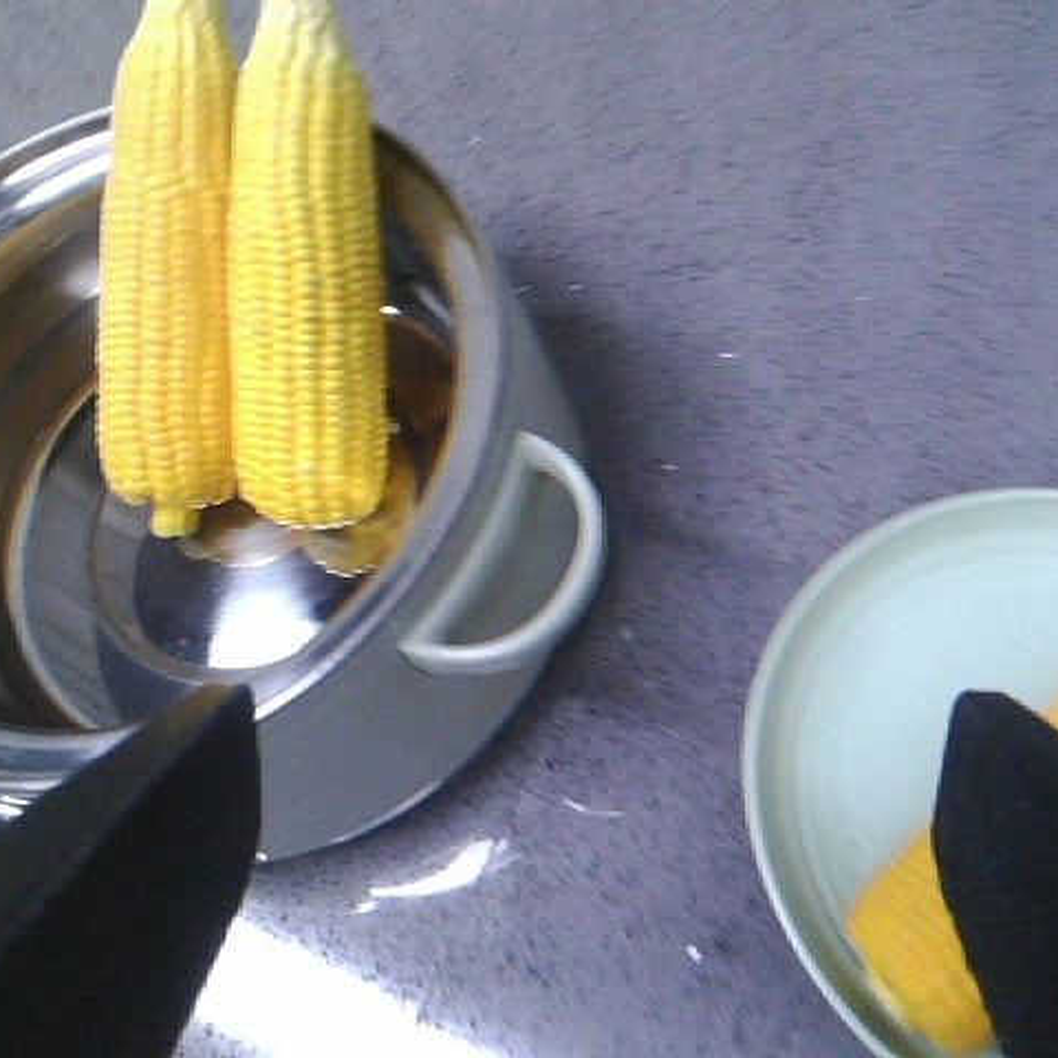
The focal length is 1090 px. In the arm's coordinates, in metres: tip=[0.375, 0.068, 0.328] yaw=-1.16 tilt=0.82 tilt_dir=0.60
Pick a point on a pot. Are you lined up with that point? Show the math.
Pot: at (58, 622)
Where the gripper would land if it went straight down: (751, 925)
Error right in the picture: about -0.247 m
Error up in the picture: about 0.102 m
Picture right, in the arm's axes = (cos(yaw), sin(yaw)) = (cos(-1.16), sin(-1.16)) = (0.399, -0.917)
Picture up, in the arm's axes = (-sin(yaw), cos(yaw)) = (0.917, 0.399)
Move = error right * picture right + error up * picture up = -0.247 * (0.399, -0.917) + 0.102 * (0.917, 0.399) = (-0.005, 0.267) m
Target = tip + move = (0.375, 0.068) + (-0.005, 0.267) = (0.370, 0.335) m
Distance to move = sqrt((-0.005)^2 + 0.267^2) = 0.267 m
Lined up (within 0.02 m)? 0.267 >= 0.02, so no
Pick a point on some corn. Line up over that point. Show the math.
Corn: at (164, 362)
Where the gripper would land if it went straight down: (751, 925)
Error right in the picture: about -0.177 m
Error up in the picture: about 0.164 m
Picture right, in the arm's axes = (cos(yaw), sin(yaw)) = (cos(-1.16), sin(-1.16)) = (0.399, -0.917)
Picture up, in the arm's axes = (-sin(yaw), cos(yaw)) = (0.917, 0.399)
Move = error right * picture right + error up * picture up = -0.177 * (0.399, -0.917) + 0.164 * (0.917, 0.399) = (0.080, 0.228) m
Target = tip + move = (0.375, 0.068) + (0.080, 0.228) = (0.455, 0.296) m
Distance to move = sqrt(0.080^2 + 0.228^2) = 0.242 m
Lined up to begin with (within 0.02 m)? 0.242 >= 0.02, so no
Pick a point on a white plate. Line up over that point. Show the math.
White plate: at (1001, 589)
Where the gripper would land if it went straight down: (751, 925)
Error right in the picture: about 0.092 m
Error up in the picture: about 0.108 m
Picture right, in the arm's axes = (cos(yaw), sin(yaw)) = (cos(-1.16), sin(-1.16)) = (0.399, -0.917)
Picture up, in the arm's axes = (-sin(yaw), cos(yaw)) = (0.917, 0.399)
Move = error right * picture right + error up * picture up = 0.092 * (0.399, -0.917) + 0.108 * (0.917, 0.399) = (0.136, -0.041) m
Target = tip + move = (0.375, 0.068) + (0.136, -0.041) = (0.511, 0.027) m
Distance to move = sqrt(0.136^2 + (-0.041)^2) = 0.142 m
Lined up to begin with (within 0.02 m)? 0.142 >= 0.02, so no
